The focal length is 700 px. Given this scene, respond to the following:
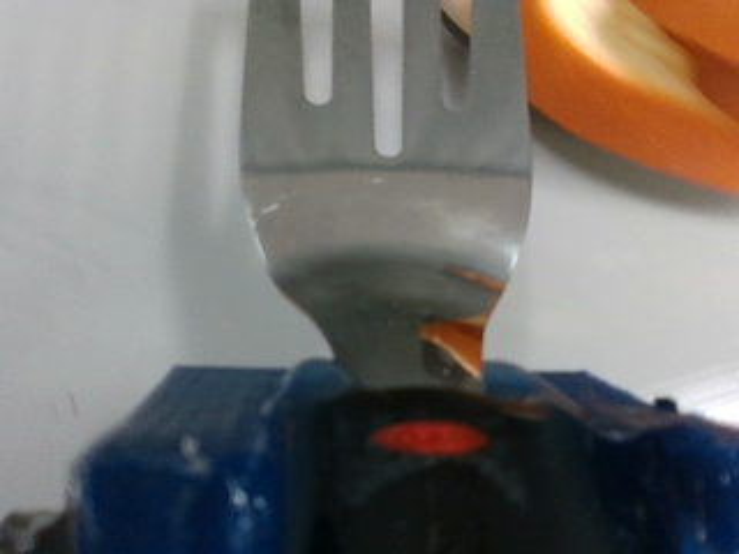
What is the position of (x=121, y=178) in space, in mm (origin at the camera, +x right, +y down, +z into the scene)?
(-58, -21, 157)

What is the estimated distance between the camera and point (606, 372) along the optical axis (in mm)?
155

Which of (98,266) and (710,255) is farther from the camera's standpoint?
(710,255)

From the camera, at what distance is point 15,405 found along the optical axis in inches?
5.32

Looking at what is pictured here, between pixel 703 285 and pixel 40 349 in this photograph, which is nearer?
pixel 40 349

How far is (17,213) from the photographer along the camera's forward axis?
0.15m

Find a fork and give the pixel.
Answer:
[382,174]

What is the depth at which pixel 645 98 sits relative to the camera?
5.76 inches

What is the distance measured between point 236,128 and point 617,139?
0.286 ft

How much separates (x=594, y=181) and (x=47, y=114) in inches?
5.11

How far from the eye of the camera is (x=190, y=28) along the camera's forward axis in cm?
17.7

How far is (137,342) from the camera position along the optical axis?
0.14 meters

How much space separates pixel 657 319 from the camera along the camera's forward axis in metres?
0.16

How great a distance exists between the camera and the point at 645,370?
0.513ft

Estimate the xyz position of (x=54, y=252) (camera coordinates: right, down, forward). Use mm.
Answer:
(-68, -5, 148)

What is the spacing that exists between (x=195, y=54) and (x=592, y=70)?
9.4 centimetres

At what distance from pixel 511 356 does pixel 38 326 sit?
9.7 centimetres

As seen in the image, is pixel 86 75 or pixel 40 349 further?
pixel 86 75
